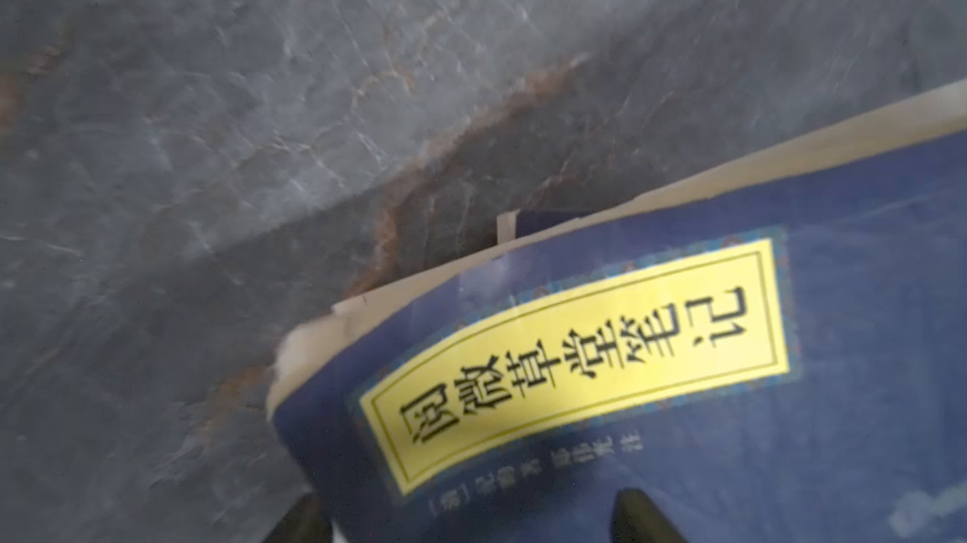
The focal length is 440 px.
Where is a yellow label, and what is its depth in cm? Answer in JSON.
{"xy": [675, 328], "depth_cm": 9.3}
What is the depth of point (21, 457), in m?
0.120
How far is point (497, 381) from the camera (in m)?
0.095
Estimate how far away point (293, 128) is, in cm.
14.0
